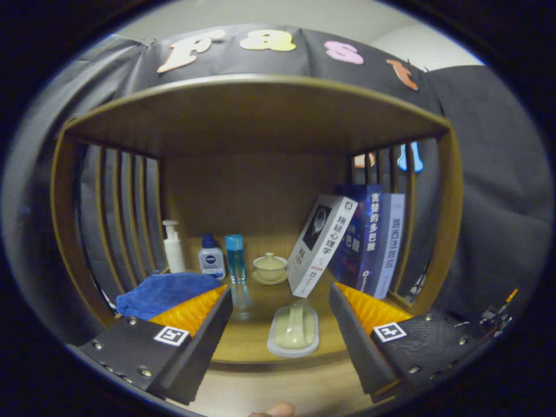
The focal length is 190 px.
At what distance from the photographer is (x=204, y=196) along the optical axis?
47.6 cm

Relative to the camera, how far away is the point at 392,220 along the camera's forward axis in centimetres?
28.7

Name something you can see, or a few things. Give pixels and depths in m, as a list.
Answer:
- wooden shelf (253, 109): 0.215 m
- books (364, 242): 0.313 m
- desk (249, 342): 0.214 m

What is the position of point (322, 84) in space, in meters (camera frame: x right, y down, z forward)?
(0.045, -0.149, 0.154)

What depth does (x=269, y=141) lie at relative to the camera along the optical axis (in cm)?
36.9

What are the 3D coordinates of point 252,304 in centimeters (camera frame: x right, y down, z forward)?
(-5.2, 21.8, 32.8)

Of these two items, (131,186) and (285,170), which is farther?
(285,170)

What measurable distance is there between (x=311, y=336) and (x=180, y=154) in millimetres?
516

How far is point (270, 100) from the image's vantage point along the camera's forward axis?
19.2 centimetres

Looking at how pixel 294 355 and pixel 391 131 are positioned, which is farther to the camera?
pixel 391 131

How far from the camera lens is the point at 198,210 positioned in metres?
0.48

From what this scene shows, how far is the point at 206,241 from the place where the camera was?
16.51 inches

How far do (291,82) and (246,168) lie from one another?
0.35 metres

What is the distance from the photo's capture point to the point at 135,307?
7.62 inches

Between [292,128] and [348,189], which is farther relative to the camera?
[348,189]

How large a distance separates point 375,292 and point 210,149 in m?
0.50

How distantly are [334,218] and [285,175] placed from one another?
21.7cm

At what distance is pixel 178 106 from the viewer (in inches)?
6.90
